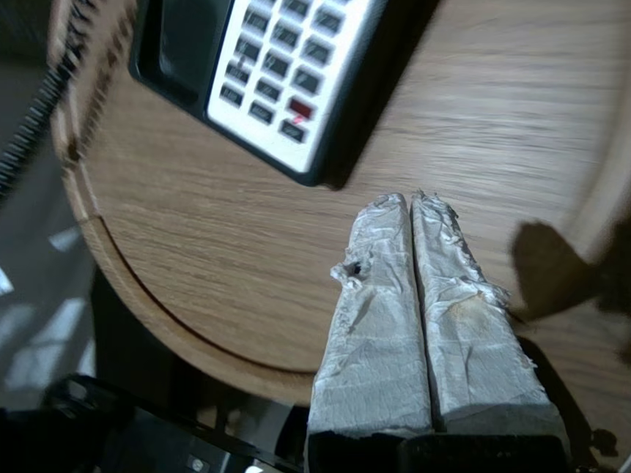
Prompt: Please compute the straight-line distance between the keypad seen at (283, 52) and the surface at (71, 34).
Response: 20.7 centimeters

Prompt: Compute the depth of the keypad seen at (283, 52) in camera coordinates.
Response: 22.4 centimeters

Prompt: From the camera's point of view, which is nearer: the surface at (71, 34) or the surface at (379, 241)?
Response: the surface at (379, 241)

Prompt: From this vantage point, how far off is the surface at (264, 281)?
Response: 29.4 centimeters

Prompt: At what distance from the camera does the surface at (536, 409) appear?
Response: 6.9 centimeters

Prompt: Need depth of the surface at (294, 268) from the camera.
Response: 28.2 centimeters

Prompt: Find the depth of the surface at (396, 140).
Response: 24.3 centimeters

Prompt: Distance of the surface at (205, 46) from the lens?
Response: 25.4 centimeters

